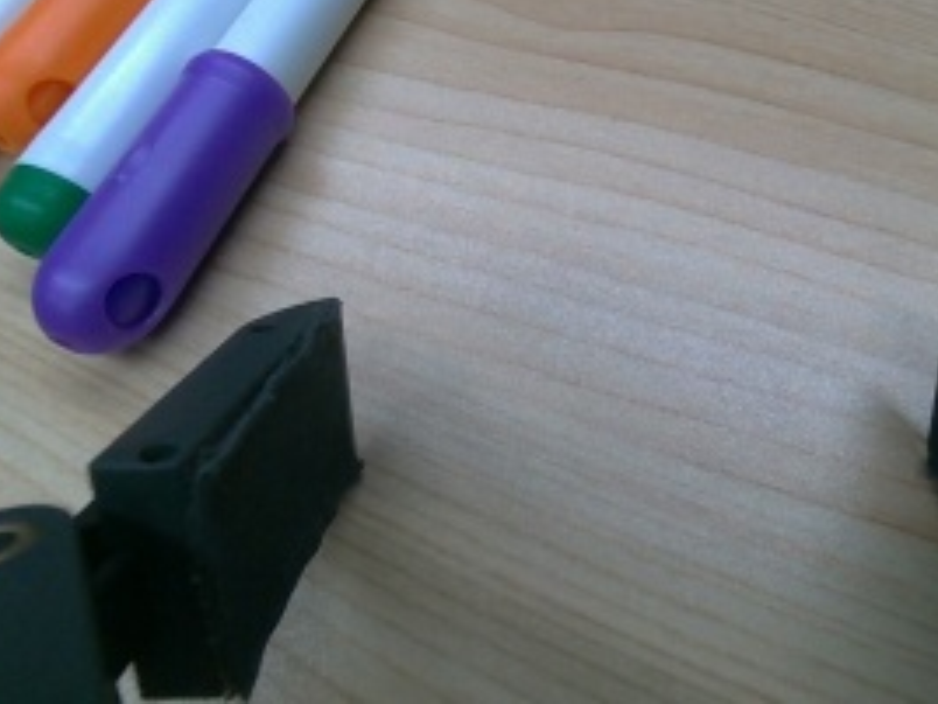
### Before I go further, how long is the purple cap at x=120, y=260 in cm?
4.6 centimetres

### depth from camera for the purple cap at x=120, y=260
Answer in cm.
9.6 centimetres

